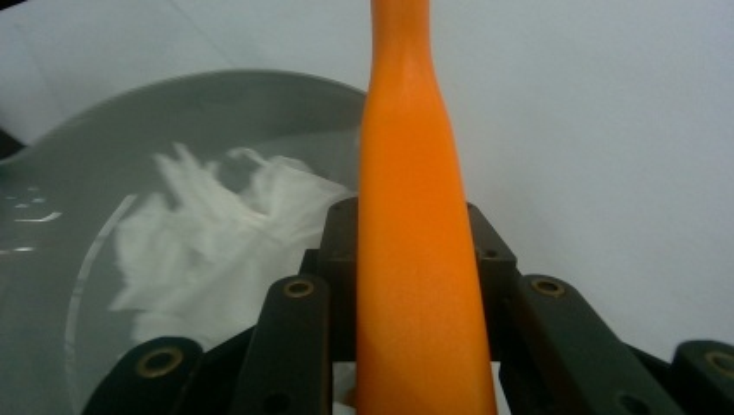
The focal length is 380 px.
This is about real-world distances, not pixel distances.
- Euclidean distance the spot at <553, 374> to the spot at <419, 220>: 36 millimeters
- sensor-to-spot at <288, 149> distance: 187 millimeters
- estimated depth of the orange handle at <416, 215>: 79 millimeters
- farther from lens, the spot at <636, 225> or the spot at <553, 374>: The spot at <636, 225>
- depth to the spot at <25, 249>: 163 millimeters
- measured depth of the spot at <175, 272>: 163 millimeters
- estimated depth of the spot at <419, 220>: 79 millimeters
